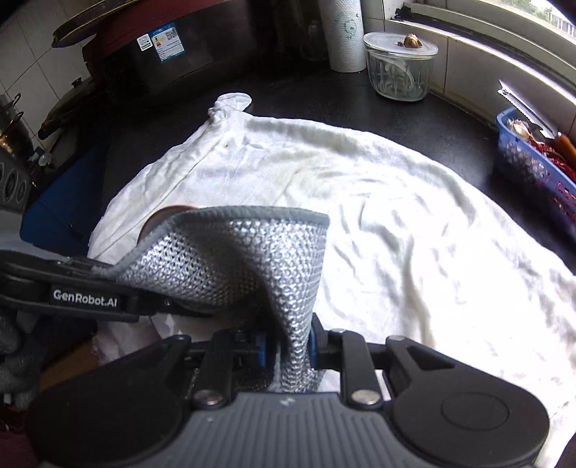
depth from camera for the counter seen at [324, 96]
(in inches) Around 13.4 in.
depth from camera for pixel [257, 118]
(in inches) Around 12.4 in.
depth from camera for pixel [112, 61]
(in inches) Around 11.4 in.
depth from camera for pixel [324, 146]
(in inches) Around 10.5 in.
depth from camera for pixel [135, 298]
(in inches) Around 4.7 in.
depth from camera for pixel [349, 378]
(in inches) Around 2.5 in.
